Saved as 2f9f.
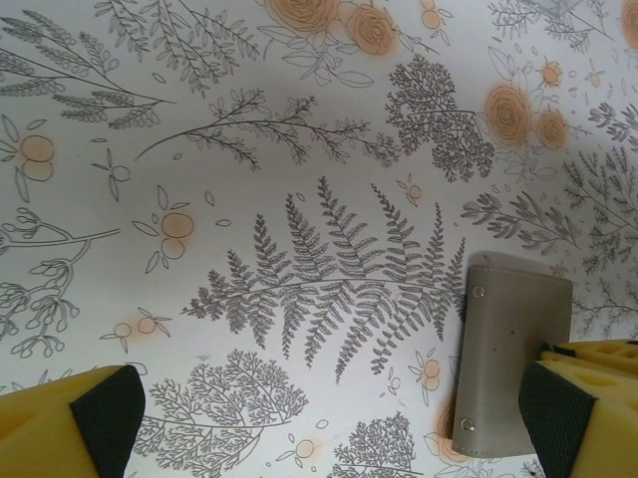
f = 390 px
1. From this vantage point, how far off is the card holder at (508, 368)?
8.5 inches
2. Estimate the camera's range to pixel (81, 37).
6.0 inches
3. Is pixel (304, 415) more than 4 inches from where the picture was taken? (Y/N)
Y
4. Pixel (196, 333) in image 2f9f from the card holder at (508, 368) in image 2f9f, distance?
6.7 inches
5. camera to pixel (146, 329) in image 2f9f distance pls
6.3 inches
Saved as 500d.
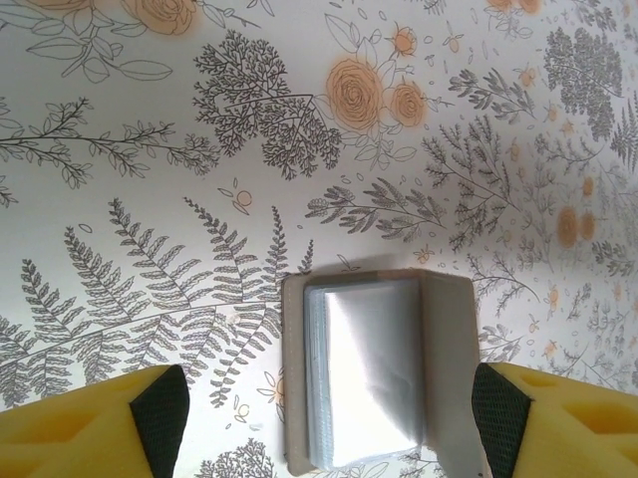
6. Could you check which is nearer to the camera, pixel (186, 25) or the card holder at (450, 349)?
Pixel (186, 25)
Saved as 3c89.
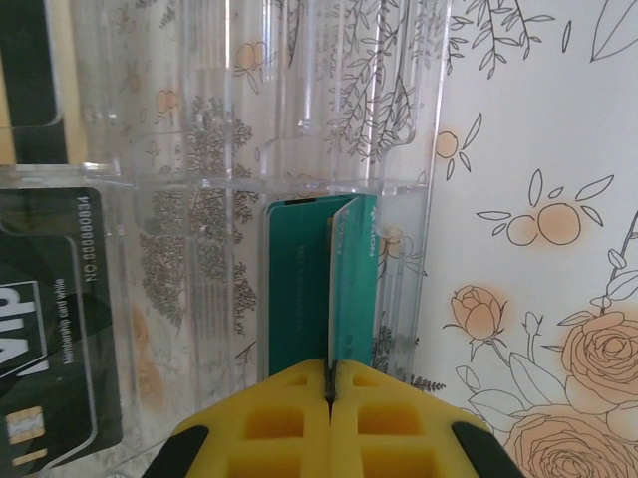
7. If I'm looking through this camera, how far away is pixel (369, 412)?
2.7 inches
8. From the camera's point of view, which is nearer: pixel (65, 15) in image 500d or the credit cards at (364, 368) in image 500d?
Pixel (65, 15) in image 500d
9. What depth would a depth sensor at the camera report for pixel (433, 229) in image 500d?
10.3 inches
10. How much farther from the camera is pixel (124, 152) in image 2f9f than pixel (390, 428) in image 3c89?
3.4 inches
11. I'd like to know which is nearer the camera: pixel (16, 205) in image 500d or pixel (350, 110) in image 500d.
Pixel (16, 205) in image 500d
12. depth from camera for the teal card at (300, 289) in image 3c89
4.6 inches
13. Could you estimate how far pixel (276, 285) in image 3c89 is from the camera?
4.4 inches
